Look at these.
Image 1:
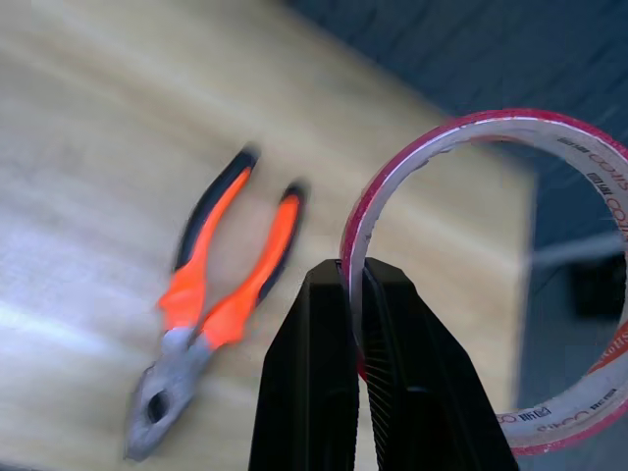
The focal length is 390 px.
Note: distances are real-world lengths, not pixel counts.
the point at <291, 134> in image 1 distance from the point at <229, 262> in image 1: 99 mm
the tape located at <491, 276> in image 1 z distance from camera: 312 mm
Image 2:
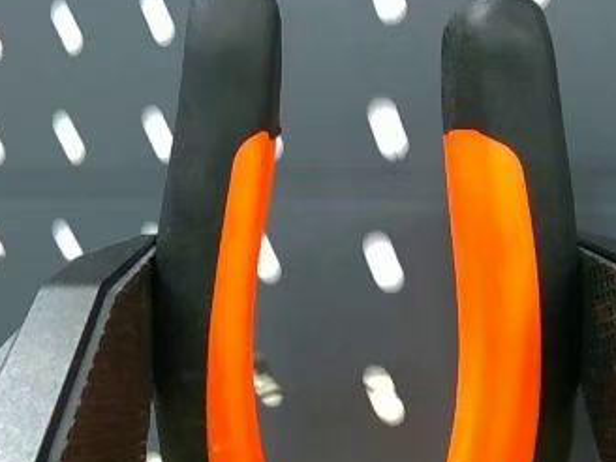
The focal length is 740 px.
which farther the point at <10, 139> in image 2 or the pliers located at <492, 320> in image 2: the point at <10, 139> in image 2
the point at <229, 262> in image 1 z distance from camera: 213 mm
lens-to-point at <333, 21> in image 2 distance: 137 mm
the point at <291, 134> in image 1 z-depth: 257 mm
